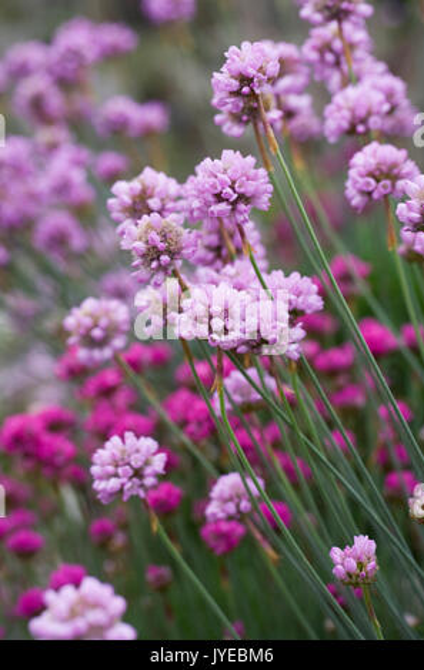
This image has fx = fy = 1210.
What is the true length of the dense flower ball at (83, 613), not its size in pixels, in mm?
Answer:
~23 mm.
How far into the scene is the dense flower ball at (83, 613), counting from the camera, in mm?
Answer:
~292 mm.
Can the hand, opened 10 mm, get around the pink flower at (126, 468)?
Answer:
No.
